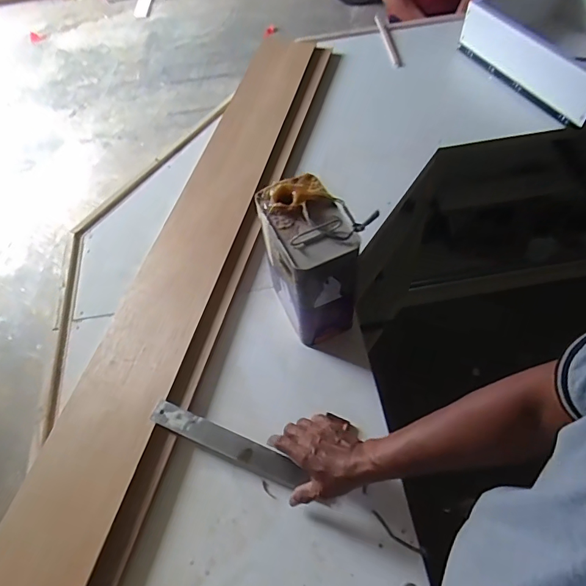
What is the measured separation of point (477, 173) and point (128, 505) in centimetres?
115.9

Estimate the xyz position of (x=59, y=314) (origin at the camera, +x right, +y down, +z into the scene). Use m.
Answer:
(-0.466, 0.042, 0.875)

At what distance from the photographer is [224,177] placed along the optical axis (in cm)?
111.8

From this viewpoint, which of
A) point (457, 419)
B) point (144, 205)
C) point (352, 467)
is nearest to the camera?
point (457, 419)

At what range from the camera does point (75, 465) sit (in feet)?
2.238

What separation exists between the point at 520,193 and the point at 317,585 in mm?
1163

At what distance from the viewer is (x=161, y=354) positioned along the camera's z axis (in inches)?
31.27

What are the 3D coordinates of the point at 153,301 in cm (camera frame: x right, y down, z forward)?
(-28.0, 1.7, 88.1)

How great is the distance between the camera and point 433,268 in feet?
5.371

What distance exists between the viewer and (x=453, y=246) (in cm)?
158.5

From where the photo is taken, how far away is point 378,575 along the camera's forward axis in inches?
23.90

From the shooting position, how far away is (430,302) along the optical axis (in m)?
1.770

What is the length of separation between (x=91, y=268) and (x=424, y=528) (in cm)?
80.3

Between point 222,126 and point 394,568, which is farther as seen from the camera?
point 222,126

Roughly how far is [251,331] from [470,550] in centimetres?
50.9

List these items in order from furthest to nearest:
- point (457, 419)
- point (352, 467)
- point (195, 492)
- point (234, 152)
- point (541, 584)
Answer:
1. point (234, 152)
2. point (195, 492)
3. point (352, 467)
4. point (457, 419)
5. point (541, 584)

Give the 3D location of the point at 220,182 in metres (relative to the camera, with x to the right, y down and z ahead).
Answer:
(-0.184, -0.280, 1.109)

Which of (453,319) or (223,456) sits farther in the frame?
(453,319)

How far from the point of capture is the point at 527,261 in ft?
5.650

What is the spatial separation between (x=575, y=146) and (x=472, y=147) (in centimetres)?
30.8

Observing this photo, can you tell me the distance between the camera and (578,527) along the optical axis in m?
0.275

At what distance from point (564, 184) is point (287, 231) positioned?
1086mm

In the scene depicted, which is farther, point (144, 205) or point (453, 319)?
point (453, 319)
